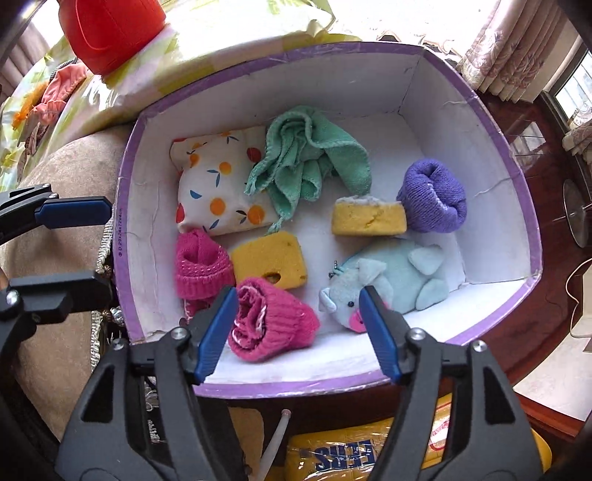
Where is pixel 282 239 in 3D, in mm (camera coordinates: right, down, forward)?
(-15, 8, 210)

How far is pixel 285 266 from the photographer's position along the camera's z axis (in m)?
0.203

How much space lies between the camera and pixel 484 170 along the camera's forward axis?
15.1cm

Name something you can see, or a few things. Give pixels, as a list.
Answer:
- purple box [525, 207]

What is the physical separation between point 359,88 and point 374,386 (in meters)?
0.268

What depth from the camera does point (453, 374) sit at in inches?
2.30

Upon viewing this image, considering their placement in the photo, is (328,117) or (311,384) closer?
(311,384)

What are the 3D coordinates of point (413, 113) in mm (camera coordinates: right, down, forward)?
(140, -144, 227)

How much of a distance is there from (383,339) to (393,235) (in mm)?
132

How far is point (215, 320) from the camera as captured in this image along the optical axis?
80mm

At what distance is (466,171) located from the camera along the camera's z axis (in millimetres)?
177

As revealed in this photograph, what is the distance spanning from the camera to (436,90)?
171 millimetres

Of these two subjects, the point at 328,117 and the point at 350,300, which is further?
the point at 328,117

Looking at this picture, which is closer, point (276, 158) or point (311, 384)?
point (311, 384)

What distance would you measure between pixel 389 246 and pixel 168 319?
0.680ft

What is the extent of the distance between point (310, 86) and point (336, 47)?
0.181 ft

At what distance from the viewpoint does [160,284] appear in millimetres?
171

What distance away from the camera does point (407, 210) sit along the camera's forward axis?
0.613ft
